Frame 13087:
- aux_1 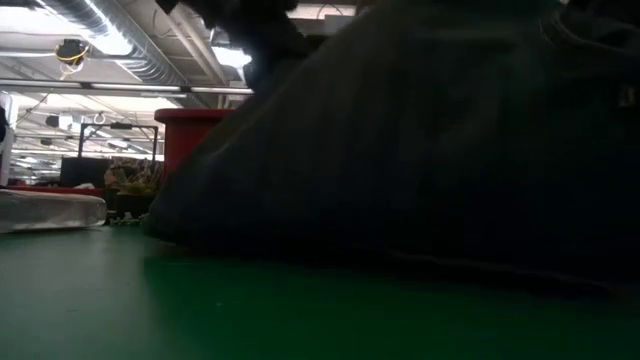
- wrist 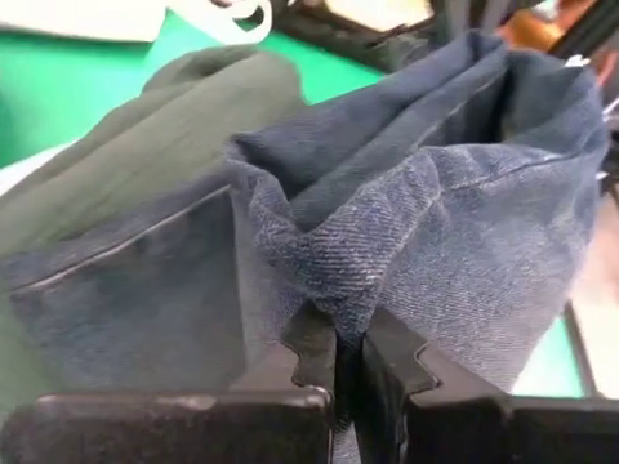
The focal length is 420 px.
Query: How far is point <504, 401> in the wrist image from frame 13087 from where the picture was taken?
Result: 3.6 cm
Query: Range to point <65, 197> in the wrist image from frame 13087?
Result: 19.2 cm
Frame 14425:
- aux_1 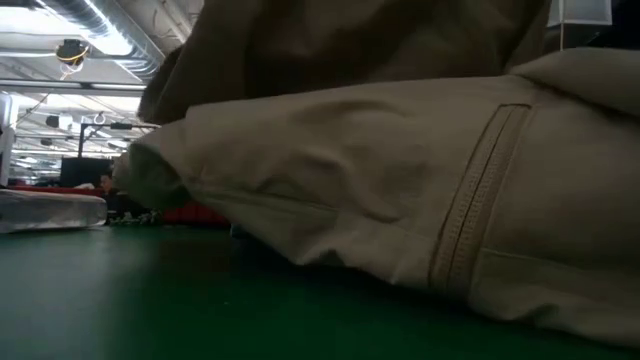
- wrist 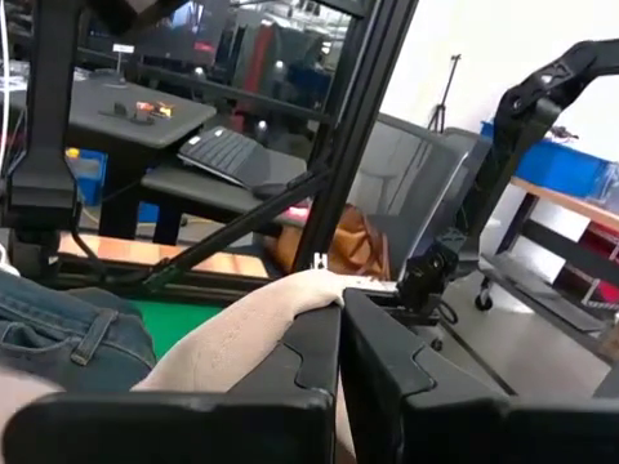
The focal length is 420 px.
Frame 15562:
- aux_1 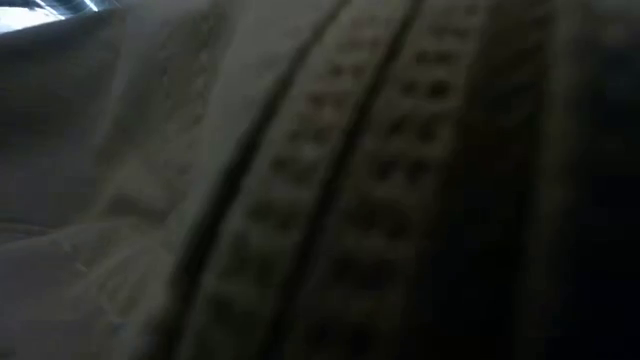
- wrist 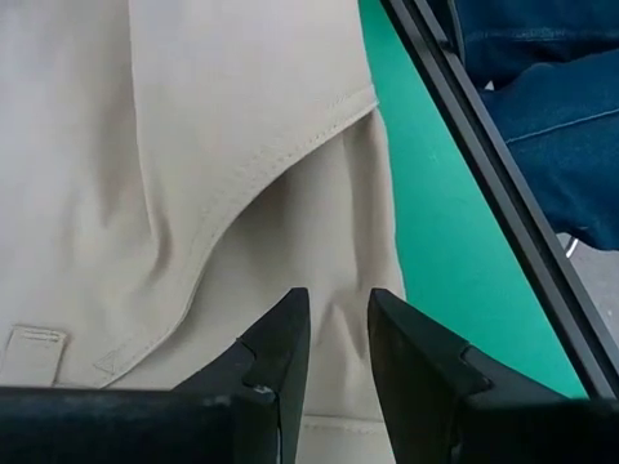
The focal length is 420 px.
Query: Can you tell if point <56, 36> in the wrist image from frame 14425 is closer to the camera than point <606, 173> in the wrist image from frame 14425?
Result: yes
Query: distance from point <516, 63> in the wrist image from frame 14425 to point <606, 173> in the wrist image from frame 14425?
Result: 106.3 cm
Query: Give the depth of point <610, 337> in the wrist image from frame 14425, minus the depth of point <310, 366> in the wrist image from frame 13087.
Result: 192.9 cm
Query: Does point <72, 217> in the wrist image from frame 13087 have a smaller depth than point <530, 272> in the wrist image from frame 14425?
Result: yes
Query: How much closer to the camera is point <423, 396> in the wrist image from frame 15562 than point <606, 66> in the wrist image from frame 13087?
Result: 108.1 cm
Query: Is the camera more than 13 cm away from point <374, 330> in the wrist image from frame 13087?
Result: no
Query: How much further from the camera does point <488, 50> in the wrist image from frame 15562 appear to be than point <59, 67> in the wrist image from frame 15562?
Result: 34.8 cm
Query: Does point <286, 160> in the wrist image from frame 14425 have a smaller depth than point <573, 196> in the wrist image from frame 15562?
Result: no
